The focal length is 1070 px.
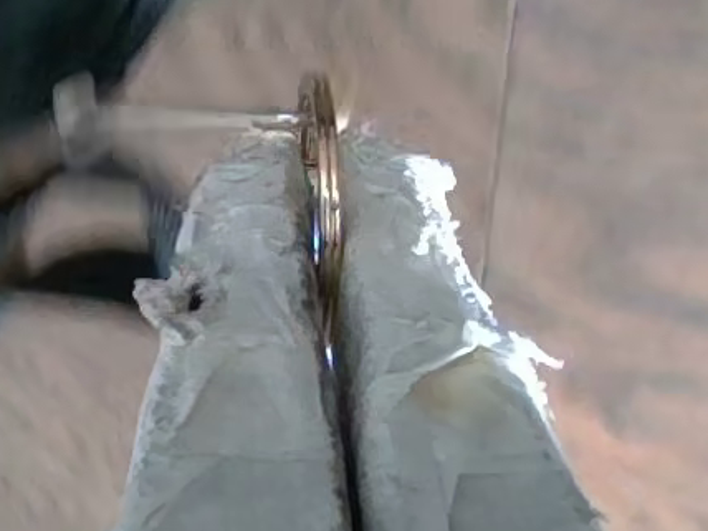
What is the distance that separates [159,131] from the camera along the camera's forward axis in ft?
1.05

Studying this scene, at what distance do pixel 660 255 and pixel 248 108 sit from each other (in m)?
0.12

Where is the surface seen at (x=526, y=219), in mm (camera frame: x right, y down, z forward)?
(46, -13, 298)

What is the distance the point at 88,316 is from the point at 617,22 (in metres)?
0.20

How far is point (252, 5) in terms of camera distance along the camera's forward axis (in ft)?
0.95

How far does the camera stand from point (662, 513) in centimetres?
33.3

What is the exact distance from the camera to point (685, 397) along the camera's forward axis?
31.1 cm

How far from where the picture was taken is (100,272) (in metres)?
0.36

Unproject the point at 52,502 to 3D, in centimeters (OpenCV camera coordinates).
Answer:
(-12.4, 9.7, 42.8)

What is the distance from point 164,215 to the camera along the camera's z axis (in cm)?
33.8

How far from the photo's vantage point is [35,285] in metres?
0.37

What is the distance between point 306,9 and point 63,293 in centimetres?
14.3

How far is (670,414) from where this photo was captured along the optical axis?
0.32 meters

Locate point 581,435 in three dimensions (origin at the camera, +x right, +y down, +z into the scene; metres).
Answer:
(0.066, 0.050, 0.328)

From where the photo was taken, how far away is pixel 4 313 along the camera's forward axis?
0.38 m

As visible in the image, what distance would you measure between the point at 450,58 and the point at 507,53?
15 mm
